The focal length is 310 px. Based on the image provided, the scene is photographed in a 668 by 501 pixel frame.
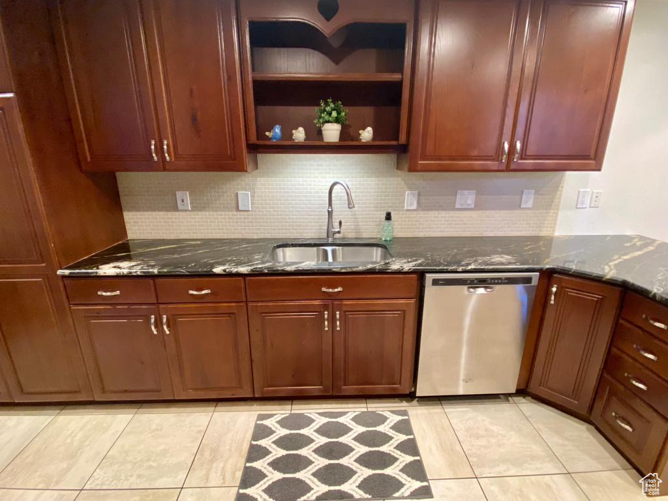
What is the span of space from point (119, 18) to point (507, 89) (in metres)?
1.92

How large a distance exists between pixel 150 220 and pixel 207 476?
1.51m

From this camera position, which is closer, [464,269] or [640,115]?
[464,269]

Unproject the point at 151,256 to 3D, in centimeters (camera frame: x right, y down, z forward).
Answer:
(-101, 3, 174)

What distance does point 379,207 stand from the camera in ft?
6.82

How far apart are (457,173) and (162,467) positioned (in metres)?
2.29

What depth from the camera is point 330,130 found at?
5.70 feet

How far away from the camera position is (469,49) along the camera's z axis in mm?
1560

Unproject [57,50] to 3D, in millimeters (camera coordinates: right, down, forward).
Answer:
(-1320, -956, 1503)

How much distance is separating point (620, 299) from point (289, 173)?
1836 millimetres

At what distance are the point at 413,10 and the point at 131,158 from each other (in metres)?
1.61

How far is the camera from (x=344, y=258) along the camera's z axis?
2064mm

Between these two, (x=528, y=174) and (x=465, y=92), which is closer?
(x=465, y=92)

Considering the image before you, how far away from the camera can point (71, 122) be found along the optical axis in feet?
5.25

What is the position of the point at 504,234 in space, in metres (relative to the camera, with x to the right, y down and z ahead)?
(1.17, -0.11, 2.15)

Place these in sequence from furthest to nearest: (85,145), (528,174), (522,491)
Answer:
(528,174)
(85,145)
(522,491)

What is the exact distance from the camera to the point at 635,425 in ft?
4.66

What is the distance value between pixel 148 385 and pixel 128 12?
1896mm

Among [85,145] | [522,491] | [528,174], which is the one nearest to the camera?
[522,491]

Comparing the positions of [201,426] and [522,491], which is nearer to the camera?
[522,491]

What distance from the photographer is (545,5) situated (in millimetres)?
1515

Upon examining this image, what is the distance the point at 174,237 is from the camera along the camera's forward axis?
2.09 meters

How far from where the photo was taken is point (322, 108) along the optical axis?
1747 mm
